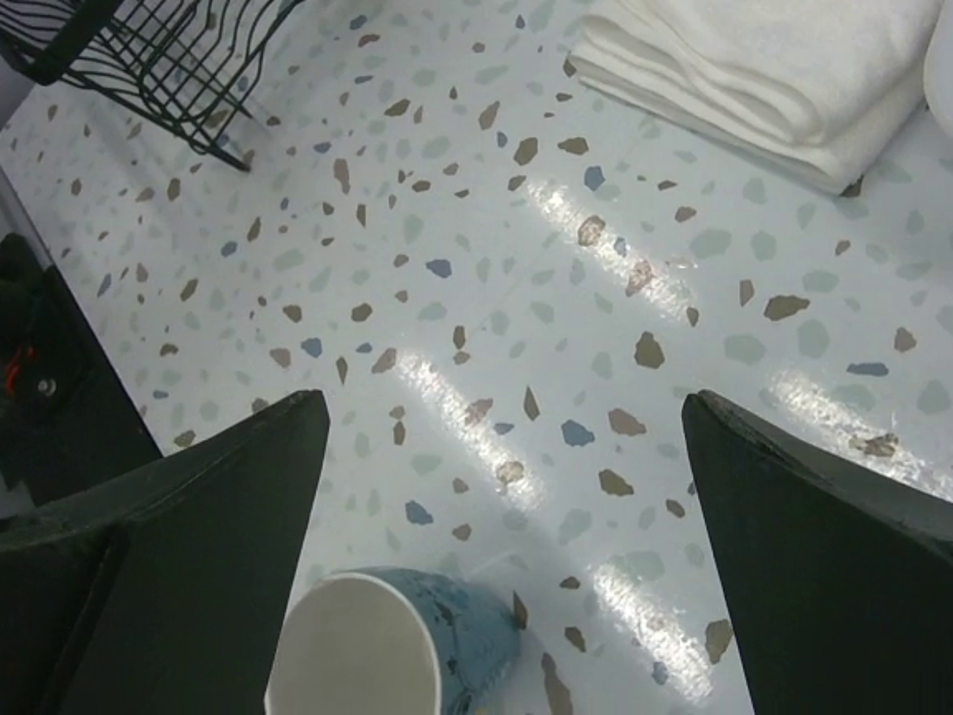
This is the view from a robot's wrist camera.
How far is the fingertip position from the light blue mug (meters)?
Answer: 0.22
